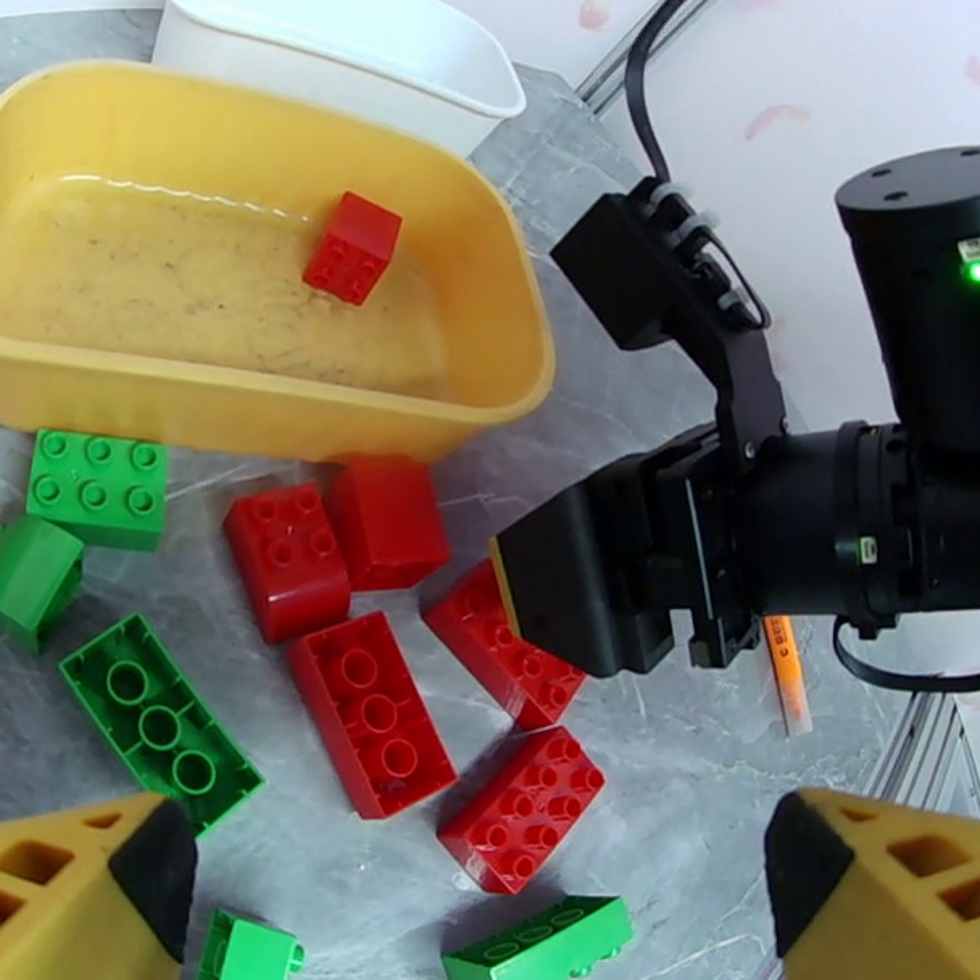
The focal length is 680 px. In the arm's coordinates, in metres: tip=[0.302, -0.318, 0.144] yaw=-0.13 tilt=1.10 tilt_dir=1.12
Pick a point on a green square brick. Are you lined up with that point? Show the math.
Green square brick: at (21, 590)
Spot straight below the gripper: (258, 838)
Gap right in the picture ≈ -0.088 m
Gap up in the picture ≈ 0.053 m
Picture right, in the arm's axes = (cos(yaw), sin(yaw)) = (cos(-0.13), sin(-0.13)) = (0.992, -0.130)
Picture up, in the arm's axes = (-sin(yaw), cos(yaw)) = (0.130, 0.992)
Move = gap right × picture right + gap up × picture up = -0.088 × (0.992, -0.130) + 0.053 × (0.130, 0.992) = (-0.080, 0.064) m
New position = tip + move = (0.302, -0.318) + (-0.080, 0.064) = (0.222, -0.254) m
Length of the move = √((-0.080)² + 0.064²) = 0.102 m
Lined up (within 0.02 m)? 0.102 ≥ 0.02, so no
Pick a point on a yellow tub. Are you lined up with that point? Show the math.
Yellow tub: at (124, 226)
Spot straight below the gripper: (258, 838)
Gap right in the picture ≈ -0.110 m
Gap up in the picture ≈ 0.228 m
Picture right, in the arm's axes = (cos(yaw), sin(yaw)) = (cos(-0.13), sin(-0.13)) = (0.992, -0.130)
Picture up, in the arm's axes = (-sin(yaw), cos(yaw)) = (0.130, 0.992)
Move = gap right × picture right + gap up × picture up = -0.110 × (0.992, -0.130) + 0.228 × (0.130, 0.992) = (-0.079, 0.240) m
New position = tip + move = (0.302, -0.318) + (-0.079, 0.240) = (0.223, -0.078) m
Length of the move = √((-0.079)² + 0.240²) = 0.253 m
Lined up (within 0.02 m)? 0.253 ≥ 0.02, so no
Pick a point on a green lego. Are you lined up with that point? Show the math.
Green lego: at (124, 679)
Spot straight below the gripper: (258, 838)
Gap right in the picture ≈ -0.052 m
Gap up in the picture ≈ 0.040 m
Picture right, in the arm's axes = (cos(yaw), sin(yaw)) = (cos(-0.13), sin(-0.13)) = (0.992, -0.130)
Picture up, in the arm's axes = (-sin(yaw), cos(yaw)) = (0.130, 0.992)
Move = gap right × picture right + gap up × picture up = -0.052 × (0.992, -0.130) + 0.040 × (0.130, 0.992) = (-0.046, 0.046) m
New position = tip + move = (0.302, -0.318) + (-0.046, 0.046) = (0.256, -0.272) m
Length of the move = √((-0.046)² + 0.046²) = 0.065 m
Lined up (within 0.02 m)? 0.065 ≥ 0.02, so no
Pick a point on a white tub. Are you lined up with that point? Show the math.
White tub: at (437, 97)
Spot straight below the gripper: (258, 838)
Gap right in the picture ≈ 0.010 m
Gap up in the picture ≈ 0.361 m
Picture right, in the arm's axes = (cos(yaw), sin(yaw)) = (cos(-0.13), sin(-0.13)) = (0.992, -0.130)
Picture up, in the arm's axes = (-sin(yaw), cos(yaw)) = (0.130, 0.992)
Move = gap right × picture right + gap up × picture up = 0.010 × (0.992, -0.130) + 0.361 × (0.130, 0.992) = (0.057, 0.357) m
New position = tip + move = (0.302, -0.318) + (0.057, 0.357) = (0.359, 0.039) m
Length of the move = √(0.057² + 0.357²) = 0.362 m
Lined up (within 0.02 m)? 0.362 ≥ 0.02, so no
